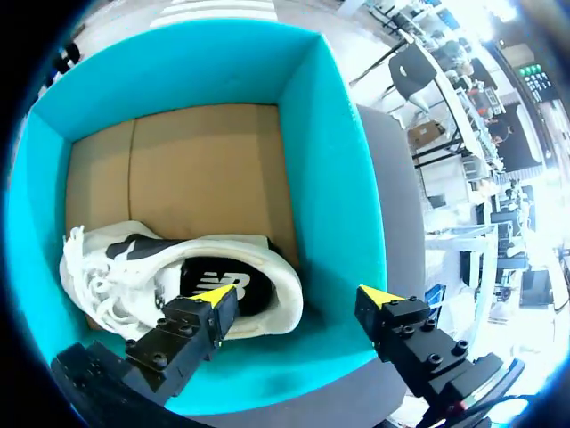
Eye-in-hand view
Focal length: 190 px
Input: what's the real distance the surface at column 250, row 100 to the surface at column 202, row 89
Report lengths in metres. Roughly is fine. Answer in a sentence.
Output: That's roughly 0.07 metres.
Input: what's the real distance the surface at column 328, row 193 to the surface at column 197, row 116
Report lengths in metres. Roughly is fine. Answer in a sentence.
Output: That's roughly 0.20 metres.
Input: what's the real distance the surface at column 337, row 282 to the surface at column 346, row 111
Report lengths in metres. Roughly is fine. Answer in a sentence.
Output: That's roughly 0.15 metres.
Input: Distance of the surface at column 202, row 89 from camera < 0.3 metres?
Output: yep
